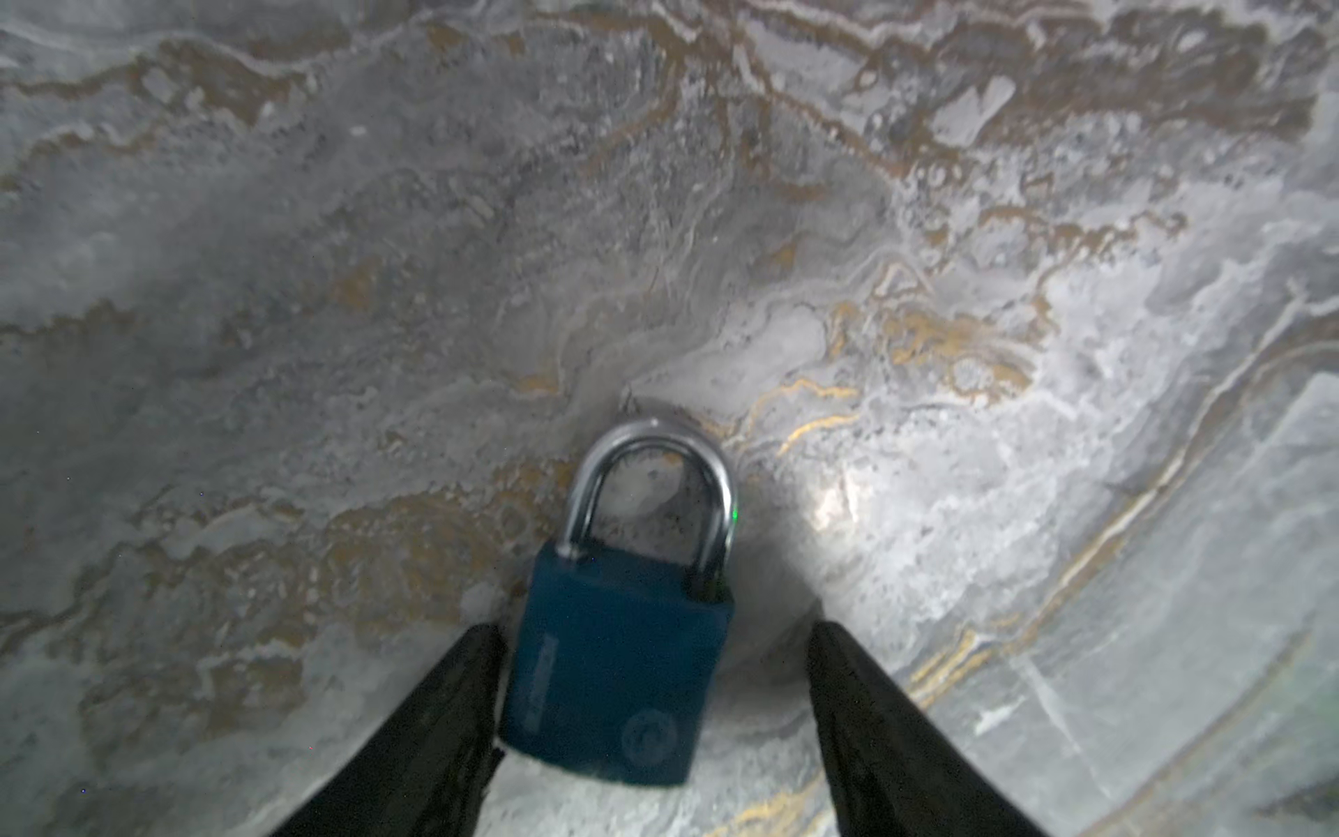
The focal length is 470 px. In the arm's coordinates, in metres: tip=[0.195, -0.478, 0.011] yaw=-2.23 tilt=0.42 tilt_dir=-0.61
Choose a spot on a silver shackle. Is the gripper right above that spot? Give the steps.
Silver shackle: pixel (639, 434)
Spot straight below the gripper: (654, 662)
Offset right in the image ≈ -0.002 m
Offset up in the image ≈ 0.044 m
Image right, in the arm's axes = (cos(yaw), sin(yaw)) = (cos(-2.23), sin(-2.23)) = (-0.612, -0.790)
Image up, in the arm's axes = (-sin(yaw), cos(yaw)) = (0.790, -0.612)
Move = offset right × image right + offset up × image up = -0.002 × (-0.612, -0.790) + 0.044 × (0.790, -0.612) = (0.036, -0.025) m
New position = tip + move = (0.195, -0.478) + (0.036, -0.025) = (0.231, -0.503) m
Distance to move = √(0.036² + (-0.025)²) = 0.044 m
Lined up (within 0.02 m)? 0.044 ≥ 0.02, so no
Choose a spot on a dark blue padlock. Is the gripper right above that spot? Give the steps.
Dark blue padlock: pixel (625, 623)
Spot straight below the gripper: (654, 662)
Offset right in the image ≈ -0.005 m
Offset up in the image ≈ 0.014 m
Image right, in the arm's axes = (cos(yaw), sin(yaw)) = (cos(-2.23), sin(-2.23)) = (-0.612, -0.790)
Image up, in the arm's axes = (-sin(yaw), cos(yaw)) = (0.790, -0.612)
Move = offset right × image right + offset up × image up = -0.005 × (-0.612, -0.790) + 0.014 × (0.790, -0.612) = (0.014, -0.005) m
New position = tip + move = (0.195, -0.478) + (0.014, -0.005) = (0.209, -0.483) m
Distance to move = √(0.014² + (-0.005)²) = 0.015 m
Lined up (within 0.02 m)? 0.015 < 0.02, so yes
